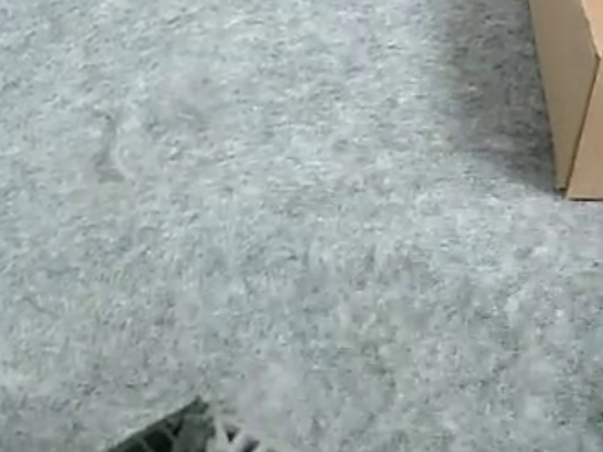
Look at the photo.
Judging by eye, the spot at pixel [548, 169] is 0.262 m from the camera.
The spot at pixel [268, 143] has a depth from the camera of 0.282 m.
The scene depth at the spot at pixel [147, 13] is 0.345 m.
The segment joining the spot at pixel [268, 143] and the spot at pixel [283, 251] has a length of 0.050 m.
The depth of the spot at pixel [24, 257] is 0.255 m.
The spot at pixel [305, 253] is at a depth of 0.246 m.
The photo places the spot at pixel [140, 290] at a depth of 0.241 m.
